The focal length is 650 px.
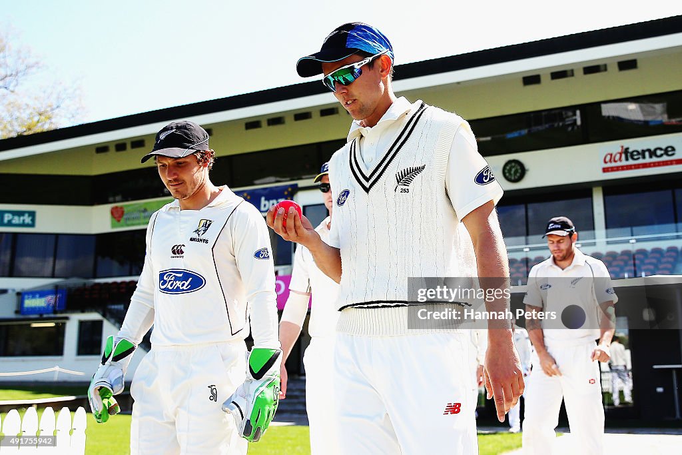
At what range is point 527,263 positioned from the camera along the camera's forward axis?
1750cm

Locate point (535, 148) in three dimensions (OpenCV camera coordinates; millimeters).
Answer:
(6410, -2617, 21438)

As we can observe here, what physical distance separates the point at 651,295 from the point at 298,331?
13498 mm

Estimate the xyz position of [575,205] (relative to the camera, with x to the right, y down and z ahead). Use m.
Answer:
(7.48, -0.70, 20.73)

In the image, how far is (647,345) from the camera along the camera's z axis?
53.5 feet

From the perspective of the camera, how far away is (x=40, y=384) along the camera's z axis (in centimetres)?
2478

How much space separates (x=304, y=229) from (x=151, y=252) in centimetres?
184

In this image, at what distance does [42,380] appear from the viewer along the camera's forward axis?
2712 centimetres

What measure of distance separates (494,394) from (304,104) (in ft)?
71.4

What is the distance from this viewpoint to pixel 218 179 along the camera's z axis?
91.1 ft

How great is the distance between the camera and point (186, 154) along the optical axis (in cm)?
394

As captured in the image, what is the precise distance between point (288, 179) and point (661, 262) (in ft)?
46.6

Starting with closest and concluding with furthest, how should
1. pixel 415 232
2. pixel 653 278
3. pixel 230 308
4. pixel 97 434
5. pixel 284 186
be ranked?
pixel 415 232, pixel 230 308, pixel 97 434, pixel 653 278, pixel 284 186

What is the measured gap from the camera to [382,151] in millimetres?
2793

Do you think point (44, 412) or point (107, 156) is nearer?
point (44, 412)

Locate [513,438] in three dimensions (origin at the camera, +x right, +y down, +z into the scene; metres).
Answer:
(3.05, 3.71, 11.45)

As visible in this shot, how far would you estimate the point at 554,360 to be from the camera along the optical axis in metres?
6.89

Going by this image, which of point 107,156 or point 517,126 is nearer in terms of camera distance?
point 517,126

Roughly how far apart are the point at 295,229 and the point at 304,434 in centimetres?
1064

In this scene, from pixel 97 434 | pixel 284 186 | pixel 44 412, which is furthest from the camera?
pixel 284 186

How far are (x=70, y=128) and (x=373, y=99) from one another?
28.3m

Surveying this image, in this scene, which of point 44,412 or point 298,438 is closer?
point 44,412

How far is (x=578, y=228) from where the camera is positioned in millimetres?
19672
